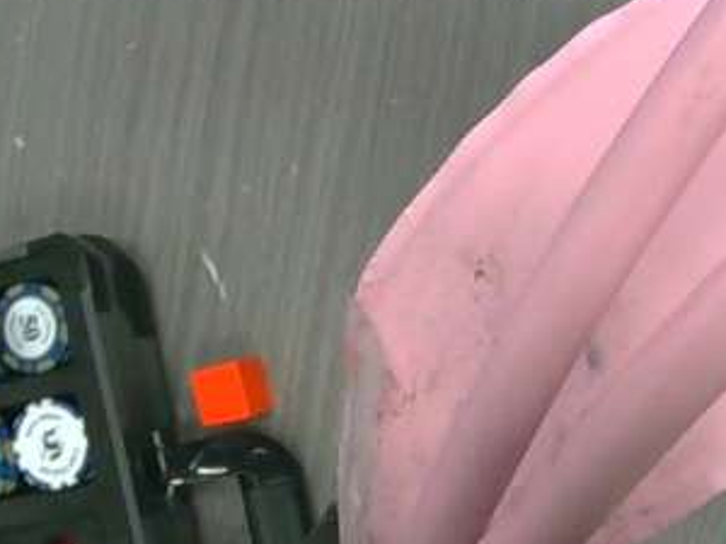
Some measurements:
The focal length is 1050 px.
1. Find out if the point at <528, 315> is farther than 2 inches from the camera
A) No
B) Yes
B
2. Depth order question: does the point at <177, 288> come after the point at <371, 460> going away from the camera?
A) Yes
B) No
A
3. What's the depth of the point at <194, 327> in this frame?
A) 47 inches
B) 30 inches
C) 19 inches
C
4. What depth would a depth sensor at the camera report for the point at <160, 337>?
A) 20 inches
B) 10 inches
A
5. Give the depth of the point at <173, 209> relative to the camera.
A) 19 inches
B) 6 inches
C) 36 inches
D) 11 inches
A
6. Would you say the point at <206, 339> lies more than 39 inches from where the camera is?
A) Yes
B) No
B
